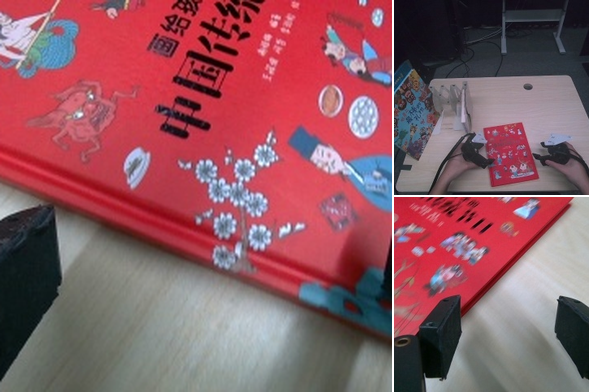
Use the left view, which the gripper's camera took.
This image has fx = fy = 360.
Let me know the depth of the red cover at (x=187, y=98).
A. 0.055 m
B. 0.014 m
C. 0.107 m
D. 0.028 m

C. 0.107 m

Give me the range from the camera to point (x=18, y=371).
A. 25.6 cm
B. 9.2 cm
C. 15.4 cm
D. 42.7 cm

B. 9.2 cm

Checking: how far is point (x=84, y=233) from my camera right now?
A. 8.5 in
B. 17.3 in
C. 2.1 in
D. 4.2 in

D. 4.2 in

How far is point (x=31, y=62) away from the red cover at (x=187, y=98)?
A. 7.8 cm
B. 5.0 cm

B. 5.0 cm

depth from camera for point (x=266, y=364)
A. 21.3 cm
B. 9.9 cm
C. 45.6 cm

B. 9.9 cm

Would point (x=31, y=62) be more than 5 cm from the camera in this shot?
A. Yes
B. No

A. Yes

